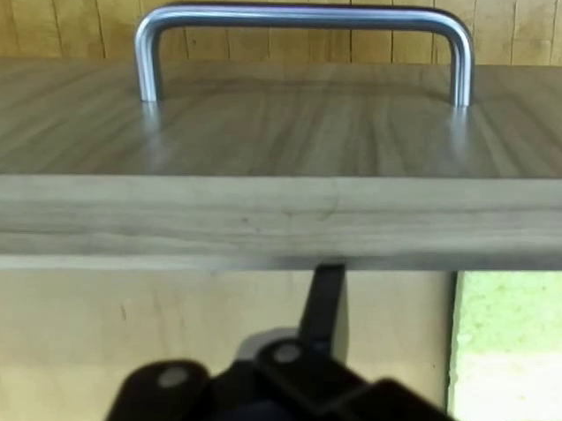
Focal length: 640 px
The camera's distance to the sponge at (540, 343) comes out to 10 inches.
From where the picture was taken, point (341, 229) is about 6 inches away.
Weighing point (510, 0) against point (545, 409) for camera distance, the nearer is point (545, 409).
